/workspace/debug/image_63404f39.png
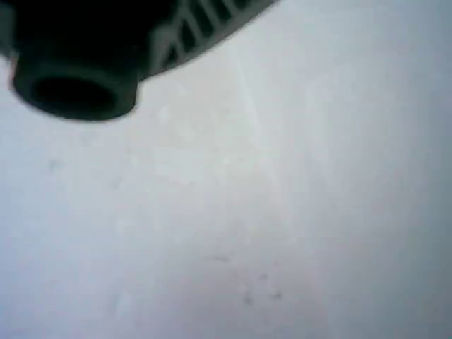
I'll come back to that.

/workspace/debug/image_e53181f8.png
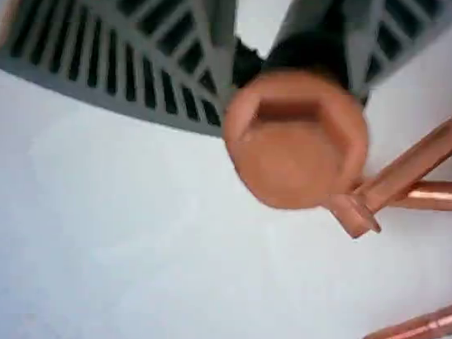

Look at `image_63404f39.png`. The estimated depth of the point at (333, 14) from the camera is 0.214m.
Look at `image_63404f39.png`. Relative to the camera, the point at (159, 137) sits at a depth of 0.226m.
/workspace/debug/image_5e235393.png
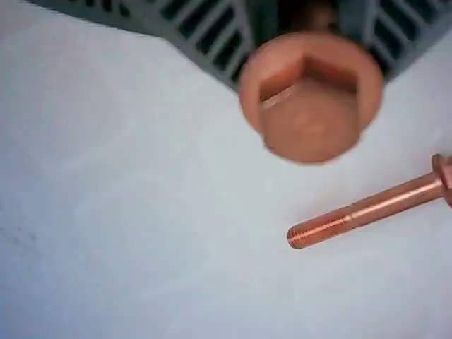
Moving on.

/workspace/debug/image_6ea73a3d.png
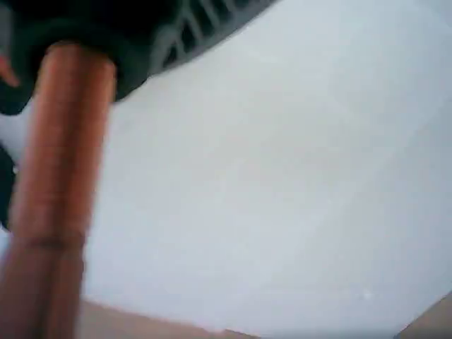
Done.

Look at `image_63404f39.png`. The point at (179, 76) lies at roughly 0.218m from the camera.
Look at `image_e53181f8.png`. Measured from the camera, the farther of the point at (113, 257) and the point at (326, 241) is the point at (326, 241).
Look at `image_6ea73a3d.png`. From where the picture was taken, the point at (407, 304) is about 0.192m away.
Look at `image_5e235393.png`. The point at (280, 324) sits 0.219m from the camera.
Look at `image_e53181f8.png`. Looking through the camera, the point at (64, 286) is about 0.226m away.
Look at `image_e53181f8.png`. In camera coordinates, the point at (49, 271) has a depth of 0.225m.
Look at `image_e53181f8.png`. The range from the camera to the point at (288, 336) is 0.257m.
